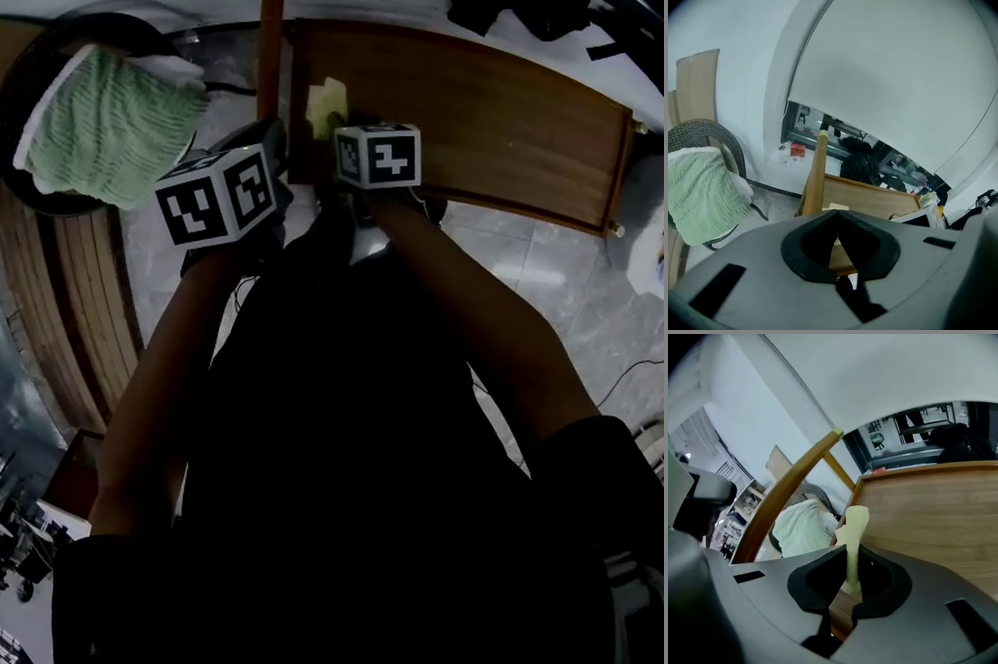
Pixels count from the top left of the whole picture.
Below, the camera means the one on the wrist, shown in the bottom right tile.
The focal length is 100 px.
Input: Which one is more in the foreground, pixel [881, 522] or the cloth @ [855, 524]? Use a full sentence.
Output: Of pixel [881, 522] and the cloth @ [855, 524], the one in front from the camera's view is the cloth @ [855, 524].
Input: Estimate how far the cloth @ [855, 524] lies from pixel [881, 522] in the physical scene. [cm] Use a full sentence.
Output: Pixel [881, 522] and the cloth @ [855, 524] sit about 6.8 cm from each other.
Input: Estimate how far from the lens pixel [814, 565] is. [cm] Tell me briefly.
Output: Pixel [814, 565] is at a depth of 6.3 cm.
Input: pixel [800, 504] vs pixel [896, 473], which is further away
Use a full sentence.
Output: Between pixel [800, 504] and pixel [896, 473], the more distant from the lens is pixel [800, 504].
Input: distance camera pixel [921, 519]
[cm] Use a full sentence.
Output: Judging by eye, pixel [921, 519] is 10.2 cm from the camera.
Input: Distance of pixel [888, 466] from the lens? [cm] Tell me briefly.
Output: Measured from the camera, pixel [888, 466] is 62.3 cm away.
